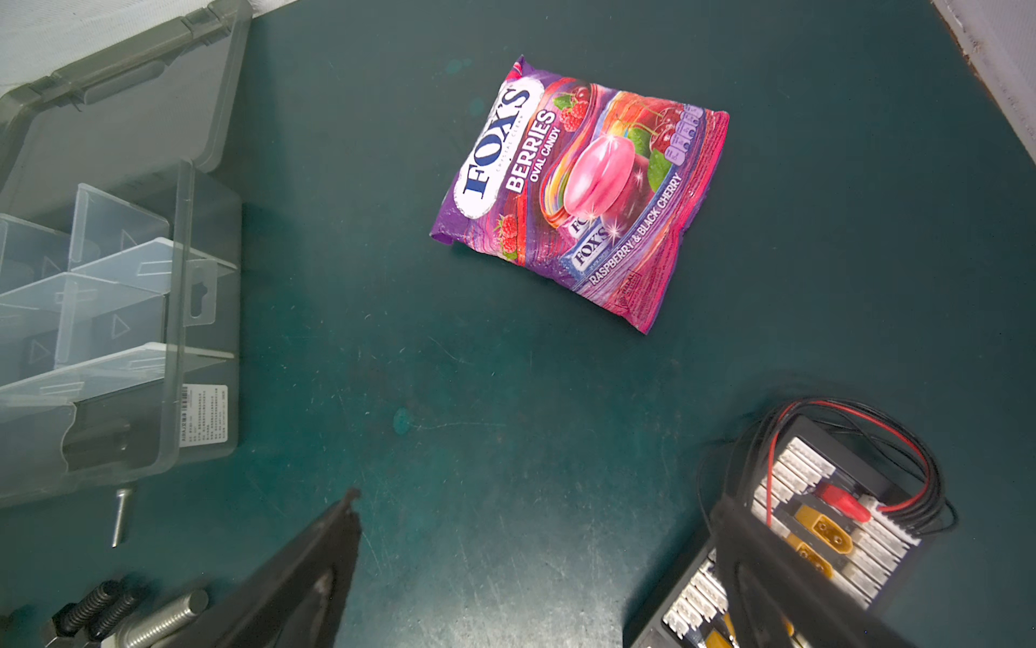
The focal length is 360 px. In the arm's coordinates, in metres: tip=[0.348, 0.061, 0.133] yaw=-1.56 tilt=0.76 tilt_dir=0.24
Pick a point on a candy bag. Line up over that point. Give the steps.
Candy bag: pixel (577, 192)
Where the gripper would land: (574, 468)
Gap right in the picture ≈ 0.010 m
Gap up in the picture ≈ 0.143 m
Picture right, in the arm's axes = (cos(yaw), sin(yaw)) = (cos(-1.56), sin(-1.56)) = (0.011, -1.000)
Picture up, in the arm's axes = (-sin(yaw), cos(yaw)) = (1.000, 0.011)
Move = gap right × picture right + gap up × picture up = 0.010 × (0.011, -1.000) + 0.143 × (1.000, 0.011) = (0.143, -0.008) m
New position = tip + move = (0.348, 0.061) + (0.143, -0.008) = (0.491, 0.053) m
Length of the move = √(0.143² + (-0.008)²) = 0.143 m
Already lined up (within 0.02 m)? 0.143 ≥ 0.02, so no
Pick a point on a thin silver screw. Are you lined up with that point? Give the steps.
Thin silver screw: pixel (120, 514)
Where the gripper would land: (574, 468)
Gap right in the picture ≈ -0.316 m
Gap up in the picture ≈ -0.034 m
Picture right, in the arm's axes = (cos(yaw), sin(yaw)) = (cos(-1.56), sin(-1.56)) = (0.011, -1.000)
Picture up, in the arm's axes = (-sin(yaw), cos(yaw)) = (1.000, 0.011)
Move = gap right × picture right + gap up × picture up = -0.316 × (0.011, -1.000) + (-0.034) × (1.000, 0.011) = (-0.037, 0.316) m
New position = tip + move = (0.348, 0.061) + (-0.037, 0.316) = (0.311, 0.377) m
Length of the move = √((-0.037)² + 0.316²) = 0.318 m
Lined up (within 0.02 m)? 0.318 ≥ 0.02, so no
